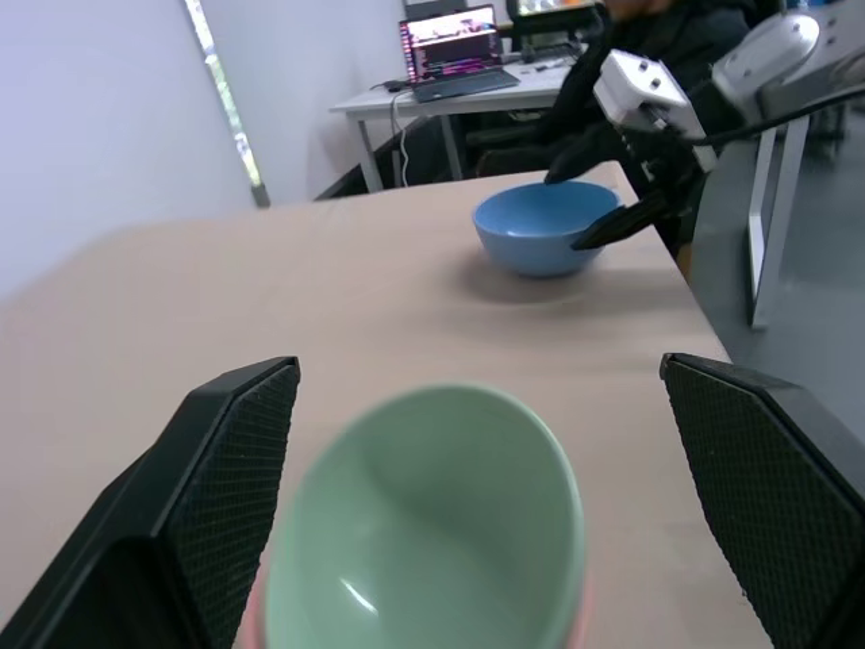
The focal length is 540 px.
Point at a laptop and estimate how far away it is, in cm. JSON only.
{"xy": [457, 34], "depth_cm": 134.3}
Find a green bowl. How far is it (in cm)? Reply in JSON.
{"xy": [430, 533], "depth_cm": 25.2}
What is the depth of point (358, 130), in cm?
146.8
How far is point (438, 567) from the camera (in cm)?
24.2
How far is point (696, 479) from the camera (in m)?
0.090
